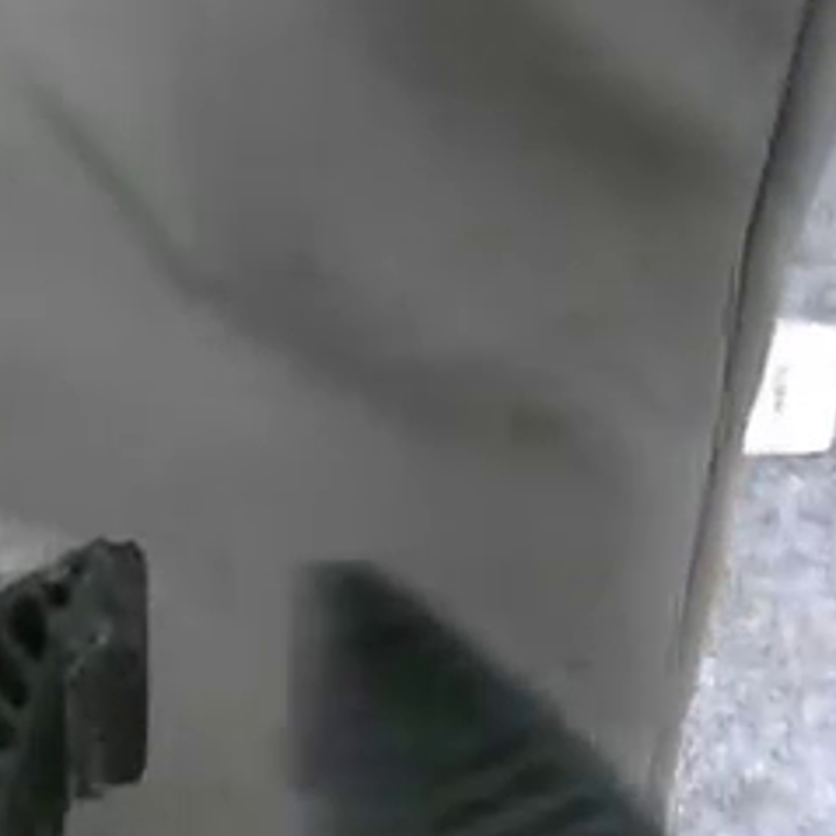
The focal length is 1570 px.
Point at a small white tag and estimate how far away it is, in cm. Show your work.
Location: (802, 386)
Endpoints: (786, 457), (813, 323)
Span in pixels = √((813 − 786)² + (457 − 323)²) = 137 px
Real span ≈ 1.9 cm
Depth = focal length × real span / span in pixels = 1570 × 1.9 / 137 = 21.8 cm
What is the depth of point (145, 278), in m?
0.177
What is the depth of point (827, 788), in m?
0.233
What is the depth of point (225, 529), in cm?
18.6
